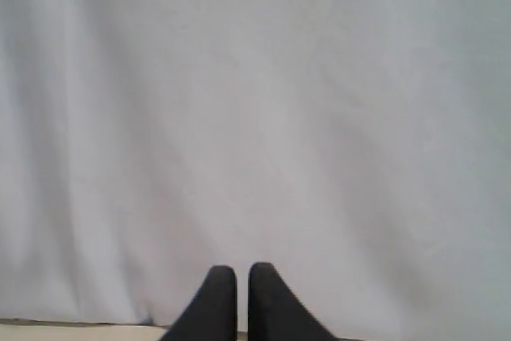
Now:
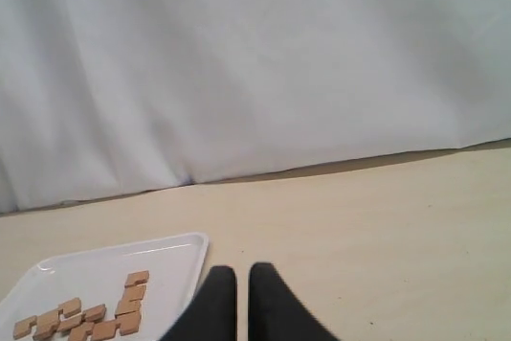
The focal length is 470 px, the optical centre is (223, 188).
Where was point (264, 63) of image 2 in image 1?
[239, 235]
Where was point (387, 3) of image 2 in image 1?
[352, 212]
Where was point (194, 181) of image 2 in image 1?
[153, 322]
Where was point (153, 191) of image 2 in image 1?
[111, 324]
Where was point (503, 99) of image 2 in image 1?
[442, 312]
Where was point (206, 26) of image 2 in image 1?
[193, 193]
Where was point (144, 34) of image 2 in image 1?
[135, 186]
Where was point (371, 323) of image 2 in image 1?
out of view
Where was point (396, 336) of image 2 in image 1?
out of view
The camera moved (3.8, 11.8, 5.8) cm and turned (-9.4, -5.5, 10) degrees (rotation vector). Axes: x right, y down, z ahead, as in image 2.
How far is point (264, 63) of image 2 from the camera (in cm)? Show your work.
Same point in image 1: (239, 235)
Lens distortion: small
Without the rotation = (239, 235) rotated by (9.4, 5.5, -10) degrees = (285, 151)
Parallax in y = 151 − 63 = 88 px
Pixels from centre = 151 − 188 = -37 px
Depth = (focal length × move down − pixels from centre × move ahead) ÷ parallax = (470 × 11.8 − (-37) × 5.8) ÷ 88 = (5546 − (-214.6)) ÷ 88 = 5760.6 ÷ 88 = 65.5 cm
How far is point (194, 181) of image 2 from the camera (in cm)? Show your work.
Same point in image 1: (153, 322)
Lens distortion: small
Without the rotation = (153, 322) rotated by (9.4, 5.5, -10) degrees = (217, 247)
Parallax in y = 247 − 181 = 66 px
Pixels from centre = 247 − 188 = 59 px
Depth = (focal length × move down − pixels from centre × move ahead) ÷ parallax = (470 × 11.8 − 59 × 5.8) ÷ 66 = (5546 − 342.2) ÷ 66 = 5203.8 ÷ 66 = 78.8 cm
